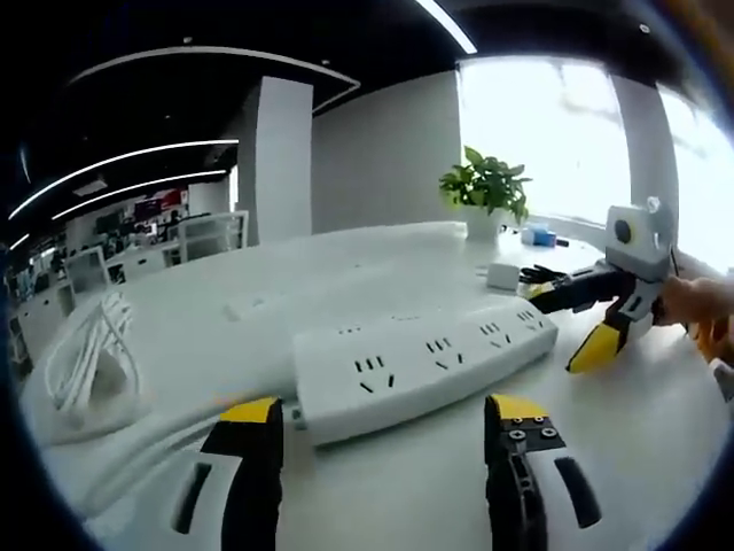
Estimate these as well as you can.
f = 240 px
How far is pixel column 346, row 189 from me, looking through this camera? Around 284.6 centimeters.
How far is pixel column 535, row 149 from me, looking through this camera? Around 157.3 centimeters.
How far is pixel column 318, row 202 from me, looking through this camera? Around 317.1 centimeters.
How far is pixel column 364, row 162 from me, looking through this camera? Around 259.2 centimeters.
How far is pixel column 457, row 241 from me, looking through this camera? Around 72.6 centimeters.
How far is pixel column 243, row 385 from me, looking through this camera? Around 14.1 centimeters.
